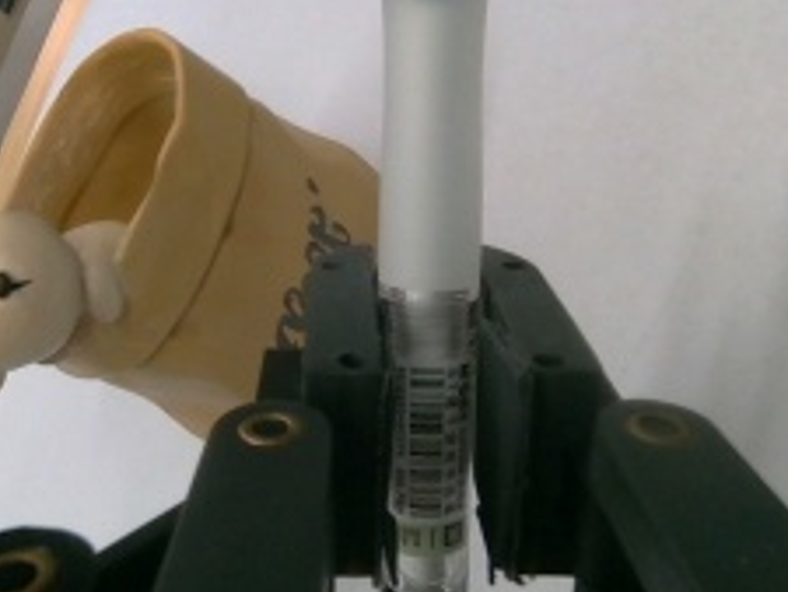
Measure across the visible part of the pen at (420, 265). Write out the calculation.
True size ~ 1.1 cm
Edges: (379, 265), (477, 266)
Size in the image = sqrt((477 - 379)**2 + (266 - 265)**2) = 98 px
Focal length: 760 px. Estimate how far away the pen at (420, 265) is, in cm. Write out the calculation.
Distance = focal length * true size / size in the image = 760 * 1.1 / 98 = 8.5 cm
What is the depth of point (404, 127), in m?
0.086
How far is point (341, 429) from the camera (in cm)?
7.8
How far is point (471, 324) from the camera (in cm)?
9.0
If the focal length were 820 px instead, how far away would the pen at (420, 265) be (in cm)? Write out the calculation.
Distance = focal length * true size / size in the image = 820 * 1.1 / 98 = 9.2 cm
